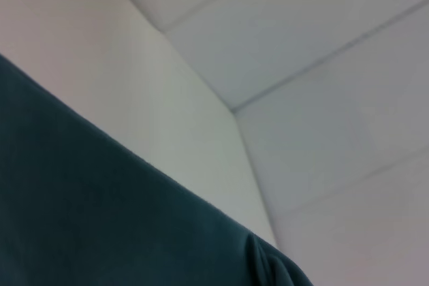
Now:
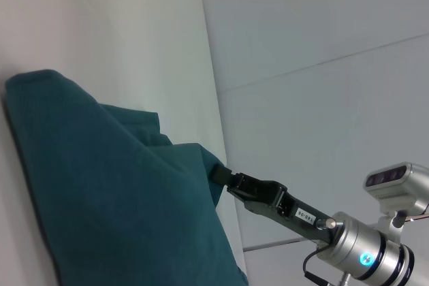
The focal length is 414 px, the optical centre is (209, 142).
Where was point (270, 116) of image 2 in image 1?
[323, 237]
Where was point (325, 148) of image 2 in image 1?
[386, 265]
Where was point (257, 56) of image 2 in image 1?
[296, 179]
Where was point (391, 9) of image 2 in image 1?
[415, 114]
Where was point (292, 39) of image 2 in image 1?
[326, 158]
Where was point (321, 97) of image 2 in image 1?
[369, 211]
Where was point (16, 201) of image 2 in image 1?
out of view
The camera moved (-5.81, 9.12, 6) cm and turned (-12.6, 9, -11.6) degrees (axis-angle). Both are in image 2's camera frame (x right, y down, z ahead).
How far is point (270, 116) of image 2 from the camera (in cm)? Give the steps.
In image 1: (323, 237)
Lens distortion: small
Without the rotation = (323, 237) rotated by (12.6, -9, 11.6) degrees = (242, 157)
Disparity in y = 157 - 116 = 41 px
Pixels from centre = 157 - 142 = 15 px
Depth = (focal length · move down - pixels from centre · move ahead) / disparity = (414 · 9.12 - 15 · 6) / 41 = (3775.68 - 90) / 41 = 3685.68 / 41 = 89.9 cm
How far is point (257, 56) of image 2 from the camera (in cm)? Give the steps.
In image 1: (296, 179)
Lens distortion: small
Without the rotation = (296, 179) rotated by (12.6, -9, 11.6) degrees = (230, 98)
Disparity in y = 98 - 56 = 42 px
Pixels from centre = 98 - 142 = -44 px
Depth = (focal length · move down - pixels from centre · move ahead) / disparity = (414 · 9.12 - (-44) · 6) / 42 = (3775.68 - (-264)) / 42 = 4039.68 / 42 = 96.2 cm
